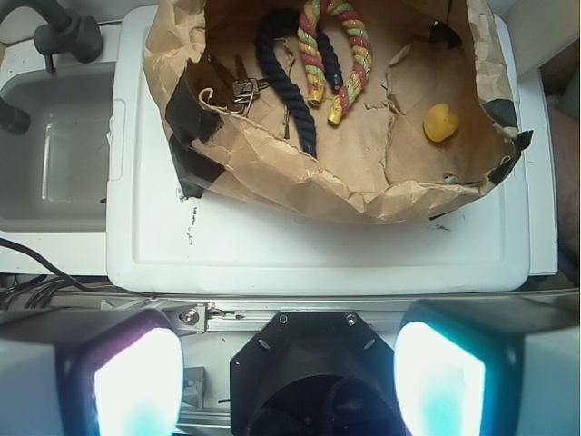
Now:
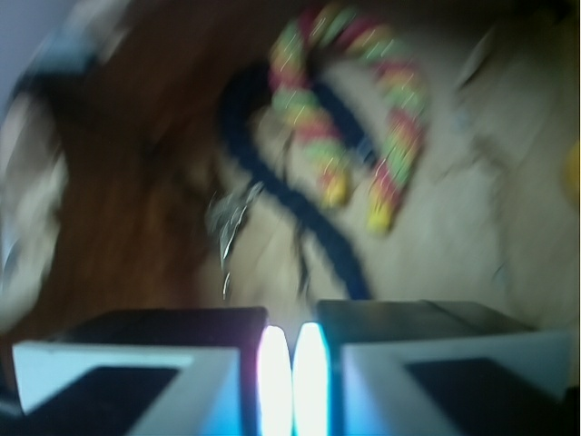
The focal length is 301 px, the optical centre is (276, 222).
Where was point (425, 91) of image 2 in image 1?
[372, 63]
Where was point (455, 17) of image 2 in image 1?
[398, 31]
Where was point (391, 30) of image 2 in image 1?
[366, 25]
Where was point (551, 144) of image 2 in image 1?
[422, 107]
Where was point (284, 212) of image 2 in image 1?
[281, 101]
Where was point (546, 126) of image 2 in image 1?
[423, 99]
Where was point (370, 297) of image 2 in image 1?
[319, 158]
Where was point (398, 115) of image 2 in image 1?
[359, 68]
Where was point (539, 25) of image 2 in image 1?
[436, 50]
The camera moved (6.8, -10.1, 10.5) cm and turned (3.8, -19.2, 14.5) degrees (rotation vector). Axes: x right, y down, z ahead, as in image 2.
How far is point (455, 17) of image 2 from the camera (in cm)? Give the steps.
Match in image 1: (398, 31)
Lens distortion: too large to triangulate
Depth ≈ 14.7 cm
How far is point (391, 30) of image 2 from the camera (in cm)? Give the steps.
Match in image 1: (366, 25)
Lens distortion: too large to triangulate
Depth ≈ 15.6 cm
